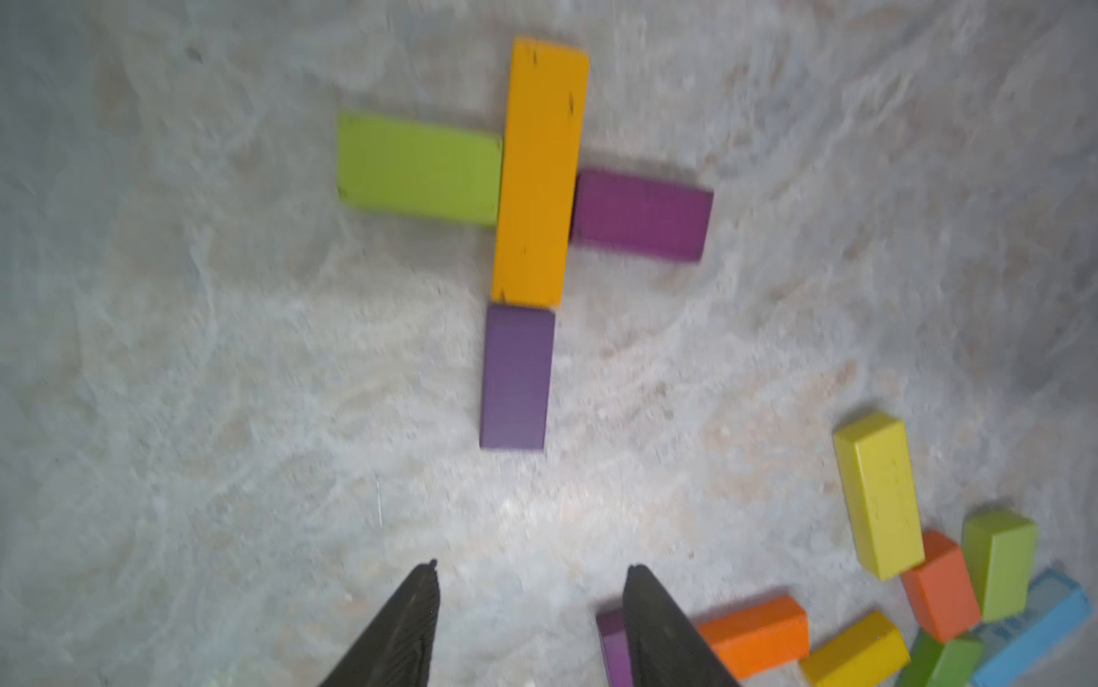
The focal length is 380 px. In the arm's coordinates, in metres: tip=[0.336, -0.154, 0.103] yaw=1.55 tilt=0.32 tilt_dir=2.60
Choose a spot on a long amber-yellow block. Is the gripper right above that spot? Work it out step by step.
Long amber-yellow block: pixel (546, 96)
Going straight down, the gripper lands at: (505, 446)
Gap right in the picture ≈ 0.017 m
Gap up in the picture ≈ 0.131 m
Picture right, in the arm's axes = (cos(yaw), sin(yaw)) = (cos(1.55), sin(1.55)) = (0.021, 1.000)
Picture up, in the arm's axes = (-sin(yaw), cos(yaw)) = (-1.000, 0.021)
Move = gap right * picture right + gap up * picture up = 0.017 * (0.021, 1.000) + 0.131 * (-1.000, 0.021) = (-0.131, 0.020) m
Goal = tip + move = (0.336, -0.154) + (-0.131, 0.020) = (0.205, -0.134) m
Distance to move = sqrt((-0.131)^2 + 0.020^2) = 0.133 m
Lined up (within 0.02 m)? 0.133 >= 0.02, so no
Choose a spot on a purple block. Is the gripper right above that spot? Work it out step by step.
Purple block: pixel (635, 216)
Going straight down, the gripper lands at: (505, 446)
Gap right in the picture ≈ 0.055 m
Gap up in the picture ≈ 0.092 m
Picture right, in the arm's axes = (cos(yaw), sin(yaw)) = (cos(1.55), sin(1.55)) = (0.021, 1.000)
Picture up, in the arm's axes = (-sin(yaw), cos(yaw)) = (-1.000, 0.021)
Move = gap right * picture right + gap up * picture up = 0.055 * (0.021, 1.000) + 0.092 * (-1.000, 0.021) = (-0.091, 0.057) m
Goal = tip + move = (0.336, -0.154) + (-0.091, 0.057) = (0.245, -0.097) m
Distance to move = sqrt((-0.091)^2 + 0.057^2) = 0.107 m
Lined up (within 0.02 m)? 0.107 >= 0.02, so no
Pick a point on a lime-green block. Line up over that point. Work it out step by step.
Lime-green block: pixel (409, 168)
Going straight down, the gripper lands at: (505, 446)
Gap right in the picture ≈ -0.034 m
Gap up in the picture ≈ 0.106 m
Picture right, in the arm's axes = (cos(yaw), sin(yaw)) = (cos(1.55), sin(1.55)) = (0.021, 1.000)
Picture up, in the arm's axes = (-sin(yaw), cos(yaw)) = (-1.000, 0.021)
Move = gap right * picture right + gap up * picture up = -0.034 * (0.021, 1.000) + 0.106 * (-1.000, 0.021) = (-0.107, -0.032) m
Goal = tip + move = (0.336, -0.154) + (-0.107, -0.032) = (0.229, -0.186) m
Distance to move = sqrt((-0.107)^2 + (-0.032)^2) = 0.112 m
Lined up before moving (within 0.02 m)? 0.112 >= 0.02, so no
